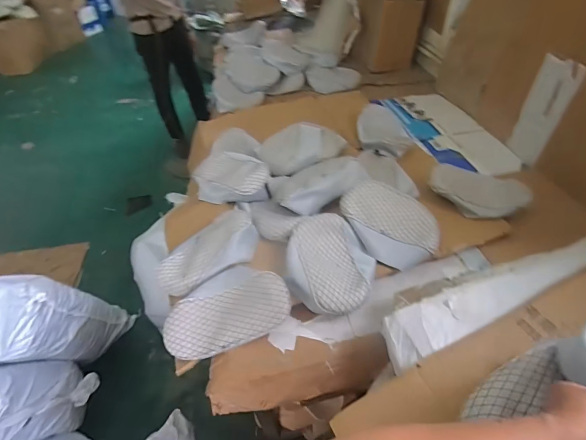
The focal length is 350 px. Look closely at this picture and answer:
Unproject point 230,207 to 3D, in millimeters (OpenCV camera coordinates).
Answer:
(-203, -41, 1170)

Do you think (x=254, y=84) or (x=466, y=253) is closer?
(x=466, y=253)

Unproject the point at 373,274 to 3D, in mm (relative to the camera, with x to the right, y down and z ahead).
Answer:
(213, 143, 899)

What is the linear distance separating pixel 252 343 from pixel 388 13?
5.536ft

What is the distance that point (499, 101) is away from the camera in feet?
4.158

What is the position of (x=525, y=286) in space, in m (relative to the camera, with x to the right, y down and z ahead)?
(0.514, 0.147, 0.733)

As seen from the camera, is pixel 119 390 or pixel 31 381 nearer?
pixel 31 381

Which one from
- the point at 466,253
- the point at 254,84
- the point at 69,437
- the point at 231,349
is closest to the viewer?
the point at 231,349

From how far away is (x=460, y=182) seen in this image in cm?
112.1

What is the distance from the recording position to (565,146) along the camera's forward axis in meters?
1.072

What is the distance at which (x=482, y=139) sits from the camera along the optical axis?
52.95 inches

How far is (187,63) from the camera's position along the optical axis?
2474 mm

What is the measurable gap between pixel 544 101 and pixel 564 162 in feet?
0.731

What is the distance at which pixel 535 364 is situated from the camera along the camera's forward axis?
492 millimetres

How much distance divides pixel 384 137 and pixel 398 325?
76.7cm

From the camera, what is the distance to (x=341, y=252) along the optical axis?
94.6 centimetres

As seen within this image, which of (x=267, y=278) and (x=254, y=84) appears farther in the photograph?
(x=254, y=84)

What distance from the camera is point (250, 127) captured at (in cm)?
155.0

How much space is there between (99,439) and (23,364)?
41.2 centimetres

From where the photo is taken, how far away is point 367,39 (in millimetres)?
1856

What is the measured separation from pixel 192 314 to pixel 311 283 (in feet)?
1.020

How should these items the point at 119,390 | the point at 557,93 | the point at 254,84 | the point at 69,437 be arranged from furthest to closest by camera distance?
the point at 254,84
the point at 119,390
the point at 69,437
the point at 557,93

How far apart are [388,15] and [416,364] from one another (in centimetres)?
169.9
